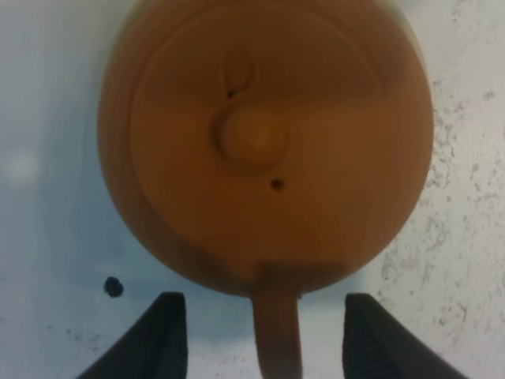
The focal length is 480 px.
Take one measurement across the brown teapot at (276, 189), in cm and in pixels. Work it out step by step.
Actual size ≈ 7.8 cm
Opposite edges: (109, 189), (420, 189)
Size in the image = 420 − 109 = 311 px
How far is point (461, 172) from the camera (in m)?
0.170
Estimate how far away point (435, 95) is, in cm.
16.6
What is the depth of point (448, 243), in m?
0.175
